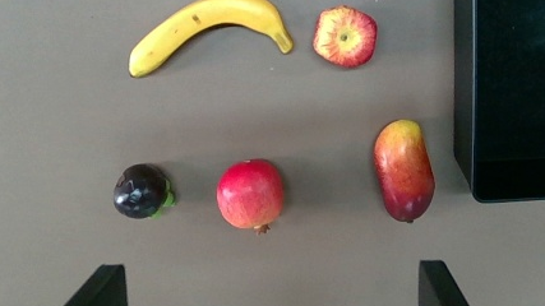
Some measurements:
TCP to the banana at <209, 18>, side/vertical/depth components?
9.8 cm left; 10.2 cm up; 38.9 cm forward
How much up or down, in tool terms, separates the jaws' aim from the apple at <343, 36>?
8.3 cm up
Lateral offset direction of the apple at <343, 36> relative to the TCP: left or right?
Right
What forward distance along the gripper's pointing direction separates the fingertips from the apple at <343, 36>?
36.6 cm
